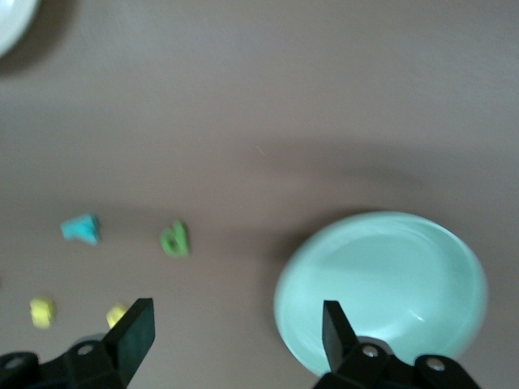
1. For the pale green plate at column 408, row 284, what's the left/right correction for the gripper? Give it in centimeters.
right by 16.2
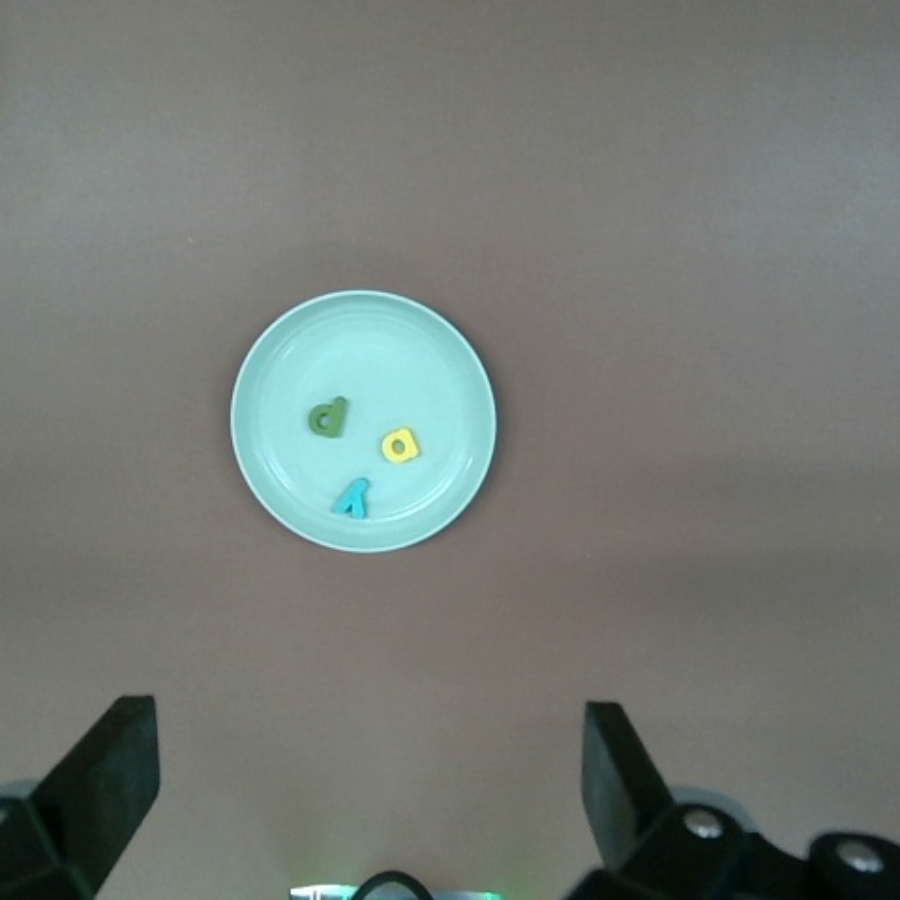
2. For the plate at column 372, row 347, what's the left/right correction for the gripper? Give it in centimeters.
left by 2.5
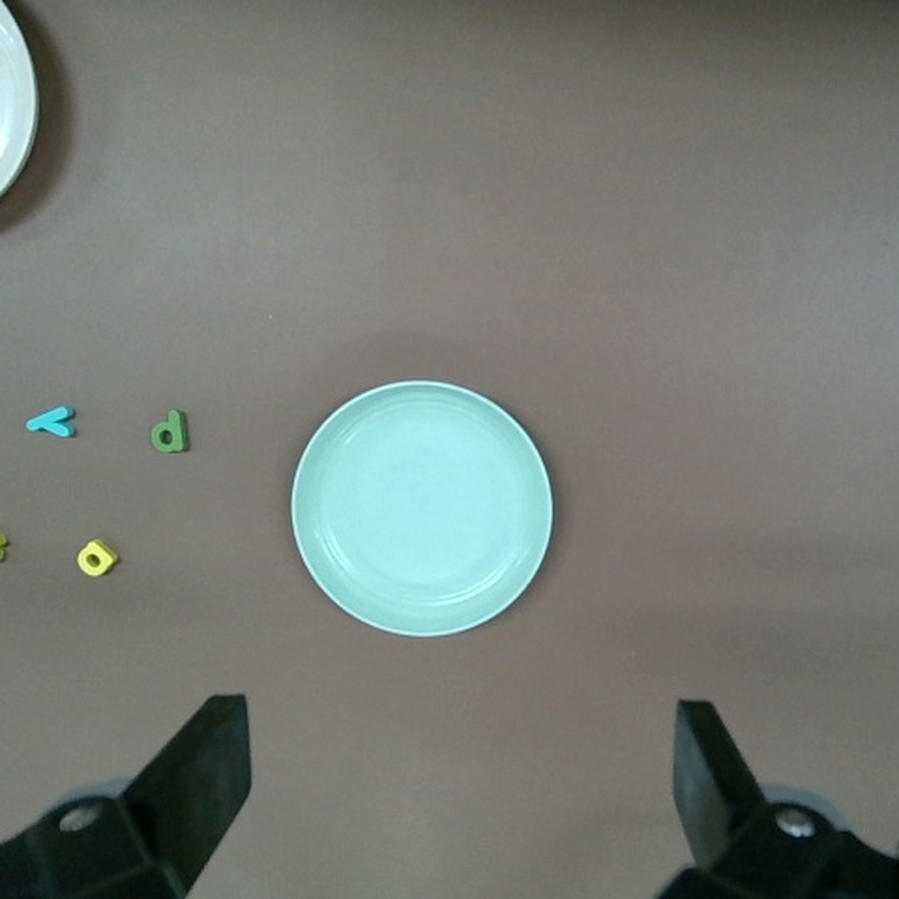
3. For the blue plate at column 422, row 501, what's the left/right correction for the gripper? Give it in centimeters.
left by 5.9
